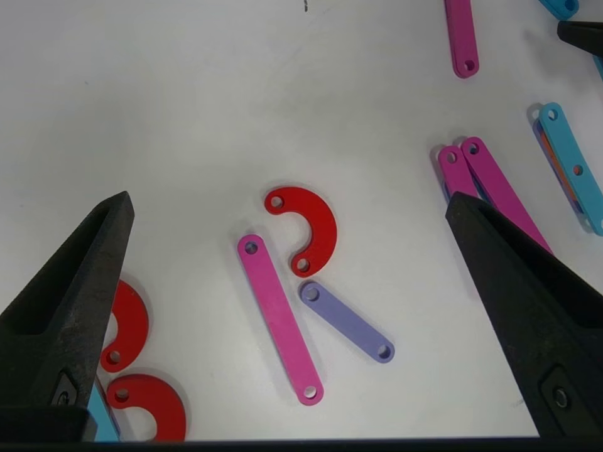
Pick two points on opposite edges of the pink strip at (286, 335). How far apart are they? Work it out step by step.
Actual span: about 13.1 cm
Edges: (245, 235), (314, 403)
Span in the image = sqrt((314 - 245)^2 + (403 - 235)^2) = 182 px
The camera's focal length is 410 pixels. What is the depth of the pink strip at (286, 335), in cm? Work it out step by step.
Distance = focal length * actual span / span in the image = 410 * 13.1 / 182 = 29.5 cm
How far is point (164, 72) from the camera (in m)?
0.30
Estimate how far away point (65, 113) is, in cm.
29.2
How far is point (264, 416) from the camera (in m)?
0.30
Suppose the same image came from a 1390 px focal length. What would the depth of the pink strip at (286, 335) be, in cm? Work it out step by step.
Distance = focal length * actual span / span in the image = 1390 * 13.1 / 182 = 100.0 cm
